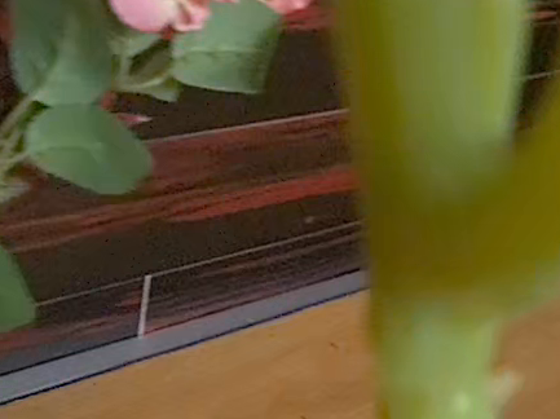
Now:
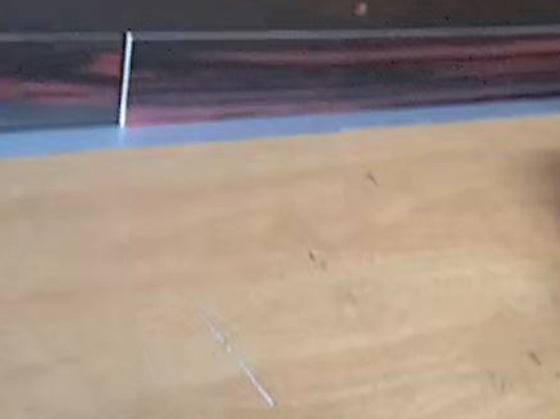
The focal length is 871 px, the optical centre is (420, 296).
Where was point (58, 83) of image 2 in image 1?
[98, 317]
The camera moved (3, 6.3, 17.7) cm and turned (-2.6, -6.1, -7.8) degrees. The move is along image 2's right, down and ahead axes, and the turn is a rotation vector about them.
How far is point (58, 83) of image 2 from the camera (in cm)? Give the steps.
Same point in image 1: (98, 317)
Lens distortion: small, but non-square pixels can throw off triangulation
Estimated depth ≈ 44.8 cm
